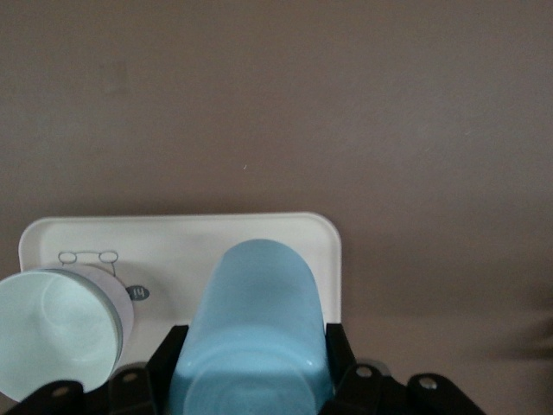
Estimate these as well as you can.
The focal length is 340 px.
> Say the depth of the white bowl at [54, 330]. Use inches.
approx. 12.6 in
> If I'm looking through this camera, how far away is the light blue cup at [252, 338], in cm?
approx. 11.2 cm
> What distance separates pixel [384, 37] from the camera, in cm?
approx. 29.8 cm
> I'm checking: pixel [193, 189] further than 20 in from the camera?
no
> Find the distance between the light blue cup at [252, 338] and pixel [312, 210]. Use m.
approx. 0.216 m
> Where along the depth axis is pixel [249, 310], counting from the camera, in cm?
approx. 12.4 cm
